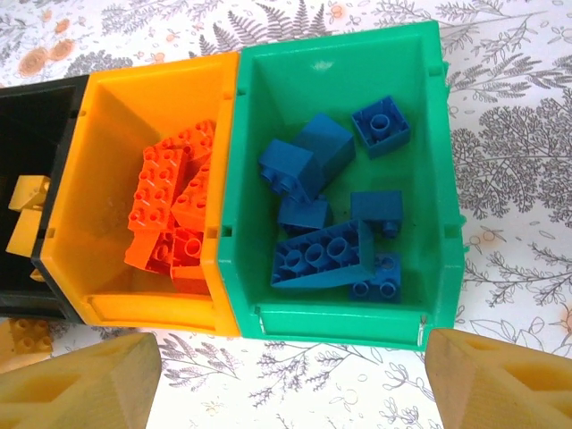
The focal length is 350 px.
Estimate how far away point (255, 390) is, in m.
0.237
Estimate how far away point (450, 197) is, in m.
0.165
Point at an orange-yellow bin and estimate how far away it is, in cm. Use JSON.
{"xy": [138, 106], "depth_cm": 27.6}
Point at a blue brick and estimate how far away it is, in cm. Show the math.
Position in the image: (384, 130)
Endpoints: (371, 104), (393, 149)
Size in the image = √((393 - 371)² + (149 - 104)²) = 50 px
True size ≈ 3.6 cm
Distance = focal length · true size / size in the image = 350 · 3.6 / 50 = 25.2 cm
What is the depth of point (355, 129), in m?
0.258
